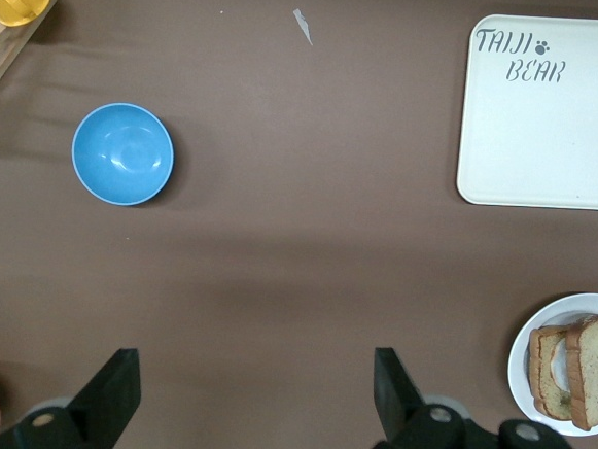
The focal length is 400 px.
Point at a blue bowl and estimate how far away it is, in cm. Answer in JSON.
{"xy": [122, 154], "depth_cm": 56.3}
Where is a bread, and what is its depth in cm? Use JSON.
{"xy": [551, 398], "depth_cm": 57.6}
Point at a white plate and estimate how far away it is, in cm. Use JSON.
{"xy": [534, 130], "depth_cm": 56.8}
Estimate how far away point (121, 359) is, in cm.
13.8
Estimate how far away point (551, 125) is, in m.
0.567
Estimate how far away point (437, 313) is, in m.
0.602
